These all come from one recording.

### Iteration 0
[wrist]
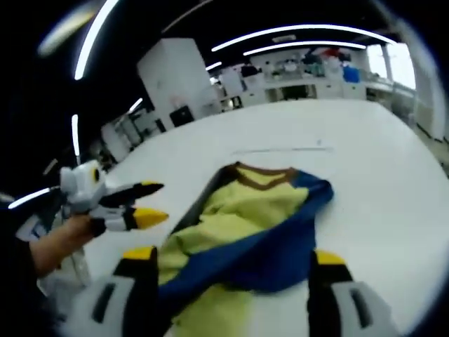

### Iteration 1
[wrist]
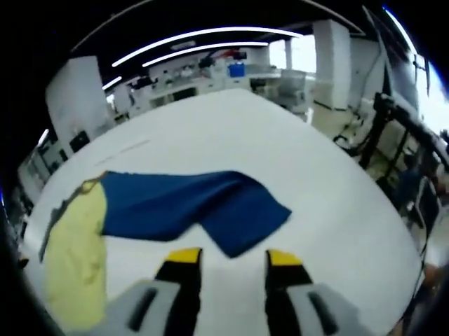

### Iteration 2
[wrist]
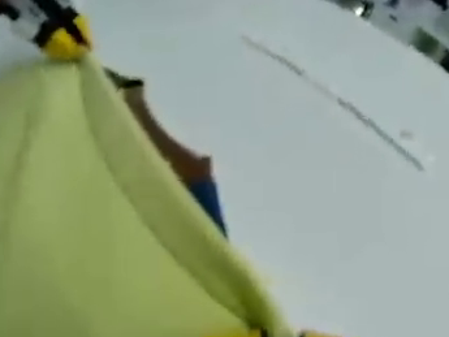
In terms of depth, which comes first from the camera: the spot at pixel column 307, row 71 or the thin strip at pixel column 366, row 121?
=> the thin strip at pixel column 366, row 121
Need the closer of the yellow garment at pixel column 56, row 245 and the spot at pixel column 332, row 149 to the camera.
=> The yellow garment at pixel column 56, row 245, I think.
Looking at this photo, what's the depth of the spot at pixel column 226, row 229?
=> 15.0 cm, roughly.
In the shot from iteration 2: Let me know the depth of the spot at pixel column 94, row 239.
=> I'd say 12.8 cm.
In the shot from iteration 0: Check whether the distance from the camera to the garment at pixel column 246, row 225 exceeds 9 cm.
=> Yes.
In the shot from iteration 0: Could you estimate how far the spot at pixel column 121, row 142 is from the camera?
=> Around 451.4 cm.
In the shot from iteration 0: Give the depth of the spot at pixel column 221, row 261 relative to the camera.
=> That's 13.9 cm.
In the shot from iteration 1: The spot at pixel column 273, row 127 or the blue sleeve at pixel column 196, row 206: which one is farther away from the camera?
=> The spot at pixel column 273, row 127 is the more distant one.
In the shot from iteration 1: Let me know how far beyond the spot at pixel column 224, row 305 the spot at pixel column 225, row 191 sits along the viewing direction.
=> About 9.7 cm further away.
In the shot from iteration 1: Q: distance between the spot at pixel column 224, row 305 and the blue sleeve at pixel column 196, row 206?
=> Roughly 12.5 cm.
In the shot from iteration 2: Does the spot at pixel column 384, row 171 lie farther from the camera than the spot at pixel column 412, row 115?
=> No.
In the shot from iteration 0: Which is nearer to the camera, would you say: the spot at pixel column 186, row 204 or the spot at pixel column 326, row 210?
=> The spot at pixel column 326, row 210 is closer.
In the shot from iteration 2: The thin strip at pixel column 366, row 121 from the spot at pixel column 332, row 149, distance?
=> roughly 7.9 cm
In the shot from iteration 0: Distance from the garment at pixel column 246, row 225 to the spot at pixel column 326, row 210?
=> That's roughly 13.1 cm.
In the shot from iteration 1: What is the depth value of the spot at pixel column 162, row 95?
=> Estimated at 188.2 cm.
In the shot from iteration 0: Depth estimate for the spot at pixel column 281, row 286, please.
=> That's 12.8 cm.
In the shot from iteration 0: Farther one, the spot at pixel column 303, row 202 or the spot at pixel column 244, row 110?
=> It would be the spot at pixel column 244, row 110.
